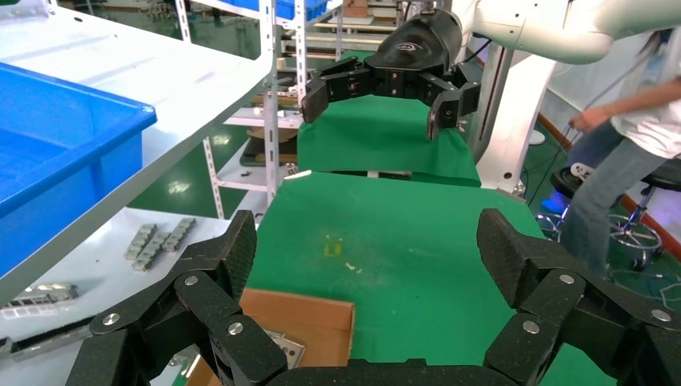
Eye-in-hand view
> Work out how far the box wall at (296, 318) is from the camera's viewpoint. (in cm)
~52.8 centimetres.
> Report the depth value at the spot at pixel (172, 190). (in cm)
~241.0 centimetres.
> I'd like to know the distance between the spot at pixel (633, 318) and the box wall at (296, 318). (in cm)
~48.5 centimetres.
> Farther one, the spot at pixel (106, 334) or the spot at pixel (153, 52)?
The spot at pixel (153, 52).
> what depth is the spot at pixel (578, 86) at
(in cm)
~313.6 centimetres.
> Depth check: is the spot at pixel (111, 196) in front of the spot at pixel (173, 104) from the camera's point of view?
Yes.
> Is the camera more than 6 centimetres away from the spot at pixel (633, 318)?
Yes.
